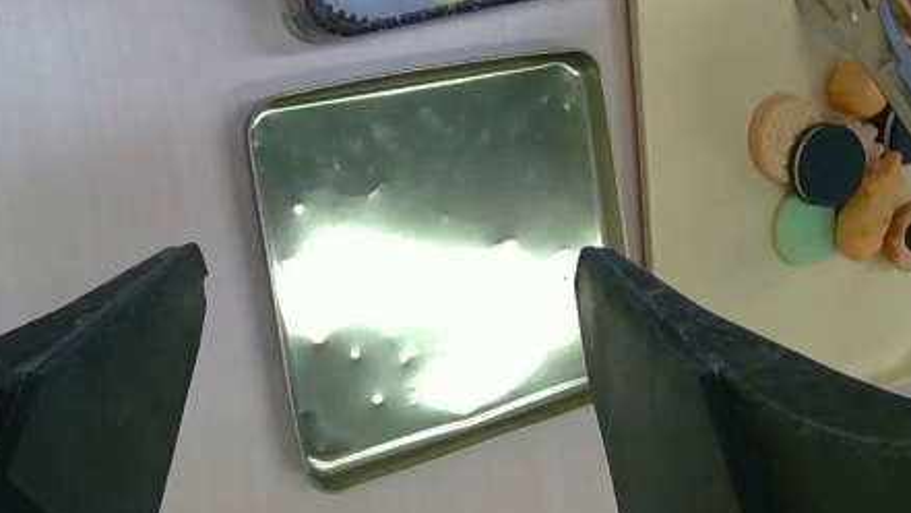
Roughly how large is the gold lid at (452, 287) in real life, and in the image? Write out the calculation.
Real size ≈ 17.6 cm
Endpoints: (416, 74), (478, 439)
Apparent size = √((478 - 416)² + (439 - 74)²) = 370 px
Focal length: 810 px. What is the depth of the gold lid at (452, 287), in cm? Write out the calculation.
Distance = focal length · real size / apparent size = 810 · 17.6 / 370 = 38.5 cm
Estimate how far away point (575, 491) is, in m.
0.42
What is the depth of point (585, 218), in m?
0.41
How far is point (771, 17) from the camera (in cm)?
44.3
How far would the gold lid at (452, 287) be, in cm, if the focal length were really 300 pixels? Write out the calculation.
Distance = focal length · real size / apparent size = 300 · 17.6 / 370 = 14.3 cm
